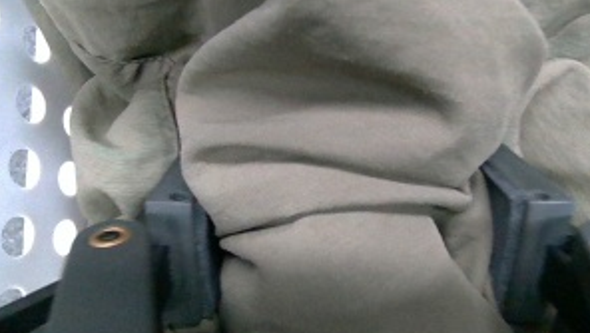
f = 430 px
(1) What's the 3D distance point (585, 248) to the olive-green cloth located at (337, 86) in m? Return JSON.
Solution: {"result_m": 0.046}
(2) What's the spatial distance between point (164, 0) and point (419, 300) in m? Return JSON.
Solution: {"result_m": 0.069}
(3) For this image, determine the depth of point (164, 0). Answer in m. Return JSON.
Solution: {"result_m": 0.080}
(4) Depth to point (230, 298), please. Answer in m. Return JSON.
Solution: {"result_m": 0.077}
(5) Could you estimate how far point (419, 300) is from the camera in m? Return JSON.
Solution: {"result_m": 0.069}
(6) Along the viewing direction, how far away is point (517, 276) in m? Return JSON.
Solution: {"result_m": 0.075}
